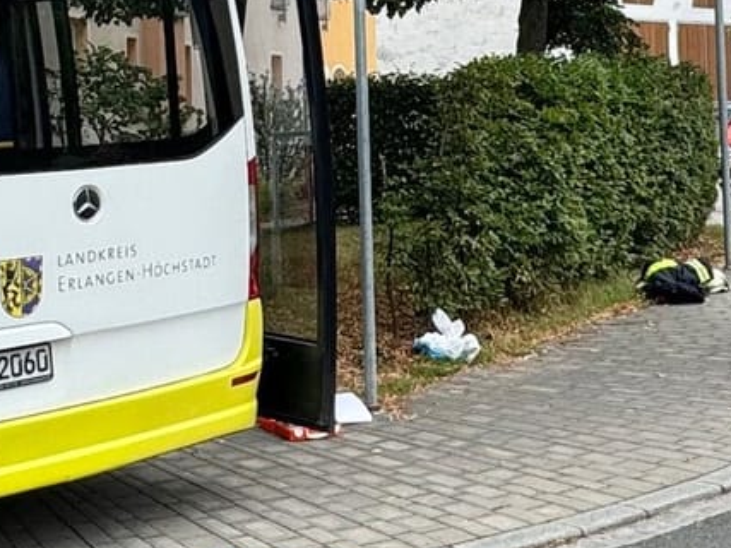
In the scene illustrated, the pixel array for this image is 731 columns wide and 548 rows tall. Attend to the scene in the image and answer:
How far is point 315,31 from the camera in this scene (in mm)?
6979

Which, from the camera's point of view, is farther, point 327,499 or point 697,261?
point 697,261

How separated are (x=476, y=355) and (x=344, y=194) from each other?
5.64ft

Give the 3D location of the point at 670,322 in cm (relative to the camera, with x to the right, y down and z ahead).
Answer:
(213, 34, 1122)

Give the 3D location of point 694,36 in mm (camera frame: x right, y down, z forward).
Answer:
(8856, -6493, 43128)

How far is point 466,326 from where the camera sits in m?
9.99

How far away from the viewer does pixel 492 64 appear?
10360 millimetres

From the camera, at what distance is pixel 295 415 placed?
23.2 ft

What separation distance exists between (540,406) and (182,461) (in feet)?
7.03

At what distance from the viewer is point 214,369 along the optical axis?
6.03 m

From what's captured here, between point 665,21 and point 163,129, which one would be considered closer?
point 163,129

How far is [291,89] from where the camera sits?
7.59 m

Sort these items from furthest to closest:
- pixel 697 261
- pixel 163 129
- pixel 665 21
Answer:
pixel 665 21, pixel 697 261, pixel 163 129

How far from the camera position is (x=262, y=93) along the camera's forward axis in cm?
764

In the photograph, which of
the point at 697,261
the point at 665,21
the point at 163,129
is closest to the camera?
the point at 163,129

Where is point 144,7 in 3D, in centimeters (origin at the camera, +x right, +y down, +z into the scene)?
(-85, -103, 581)

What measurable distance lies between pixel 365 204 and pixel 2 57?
2.68 metres

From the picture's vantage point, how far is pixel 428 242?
9473 mm

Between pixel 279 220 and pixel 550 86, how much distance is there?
402 cm

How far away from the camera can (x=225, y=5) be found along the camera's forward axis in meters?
6.17

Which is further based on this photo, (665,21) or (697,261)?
(665,21)

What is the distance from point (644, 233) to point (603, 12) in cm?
396

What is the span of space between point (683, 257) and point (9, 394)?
370 inches
